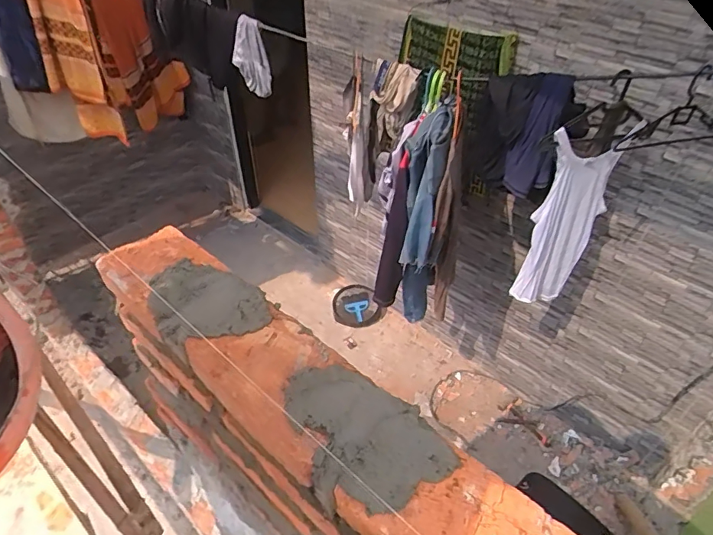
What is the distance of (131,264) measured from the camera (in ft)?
1.911

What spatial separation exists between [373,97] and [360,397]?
4.142ft

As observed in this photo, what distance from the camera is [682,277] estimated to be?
1.548 meters

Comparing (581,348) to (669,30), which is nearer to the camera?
(669,30)

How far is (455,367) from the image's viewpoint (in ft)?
8.338

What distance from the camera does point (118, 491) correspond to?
3.978ft

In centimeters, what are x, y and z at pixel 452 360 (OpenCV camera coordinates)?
(50.6, 48.9, 254.4)

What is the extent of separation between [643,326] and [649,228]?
390 mm

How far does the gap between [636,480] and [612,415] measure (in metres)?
0.274

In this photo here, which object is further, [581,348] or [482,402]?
[482,402]

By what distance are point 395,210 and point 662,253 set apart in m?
0.874

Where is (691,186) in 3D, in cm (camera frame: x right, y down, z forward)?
(96.6, -23.3, 139.4)

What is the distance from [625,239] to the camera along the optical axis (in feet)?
5.291

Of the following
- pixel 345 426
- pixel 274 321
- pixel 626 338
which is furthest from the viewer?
pixel 626 338

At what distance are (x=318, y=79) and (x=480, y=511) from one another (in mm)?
2214

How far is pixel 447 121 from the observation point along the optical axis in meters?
1.362

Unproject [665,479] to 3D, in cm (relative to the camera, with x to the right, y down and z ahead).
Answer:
(120.6, 82.9, 188.7)

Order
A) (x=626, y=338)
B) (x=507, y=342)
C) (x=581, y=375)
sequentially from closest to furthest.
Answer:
(x=626, y=338) → (x=581, y=375) → (x=507, y=342)

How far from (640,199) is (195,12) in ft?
5.186

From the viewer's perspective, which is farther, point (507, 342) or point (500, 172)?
point (507, 342)

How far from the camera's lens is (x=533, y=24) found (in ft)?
4.964

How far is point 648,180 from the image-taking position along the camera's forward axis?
147.7cm

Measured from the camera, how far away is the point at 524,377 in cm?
226.4
